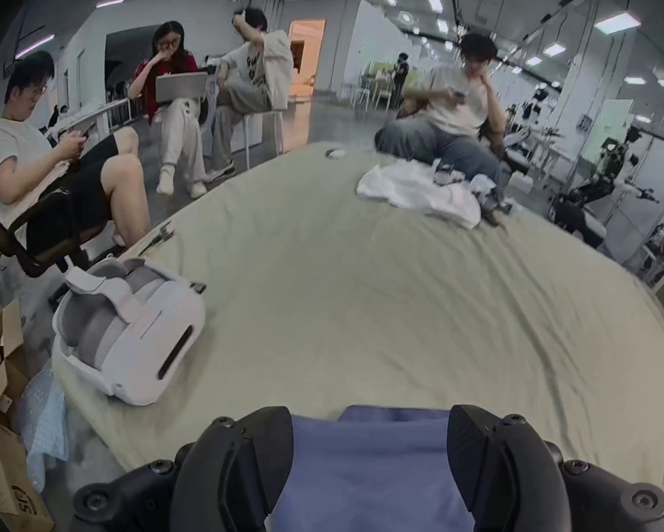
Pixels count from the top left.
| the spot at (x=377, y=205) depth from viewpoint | 668 mm. |
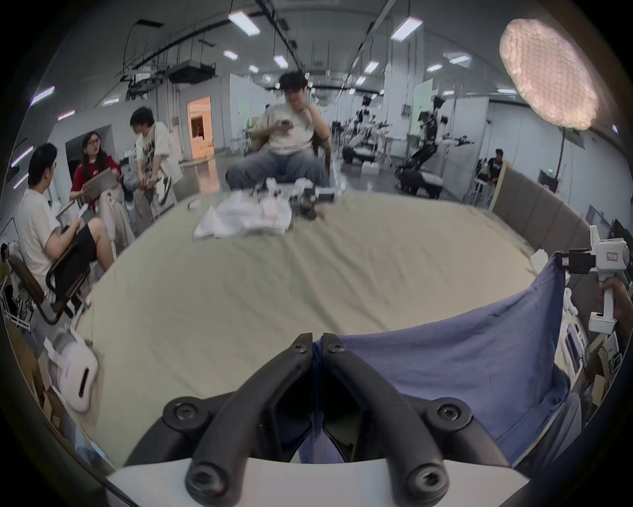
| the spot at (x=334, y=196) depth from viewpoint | 783 mm. |
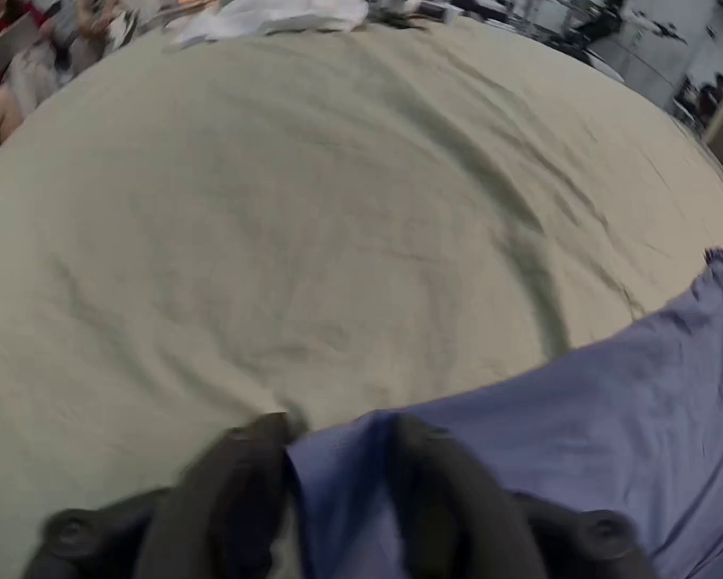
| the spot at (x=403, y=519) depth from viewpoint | 82 mm. |
